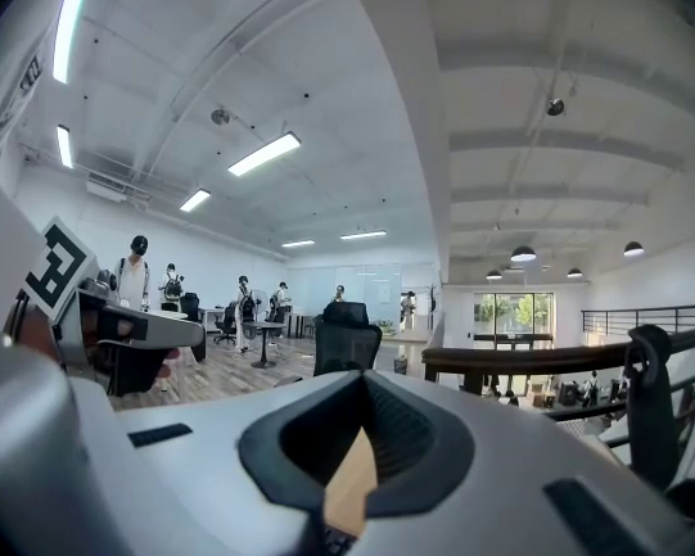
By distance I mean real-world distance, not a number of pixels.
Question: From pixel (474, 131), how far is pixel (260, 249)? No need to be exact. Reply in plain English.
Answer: Best guess: 605 centimetres.

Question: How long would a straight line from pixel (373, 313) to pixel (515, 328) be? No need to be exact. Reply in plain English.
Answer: Straight line: 502 centimetres.

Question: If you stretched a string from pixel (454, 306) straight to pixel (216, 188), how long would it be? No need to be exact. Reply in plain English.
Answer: 775 centimetres

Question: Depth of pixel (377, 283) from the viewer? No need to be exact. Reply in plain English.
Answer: I'd say 541 centimetres.

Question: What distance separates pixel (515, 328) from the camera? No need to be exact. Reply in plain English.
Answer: Roughly 506 centimetres from the viewpoint.

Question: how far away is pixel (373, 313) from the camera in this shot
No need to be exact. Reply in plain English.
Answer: It's about 524 centimetres away.

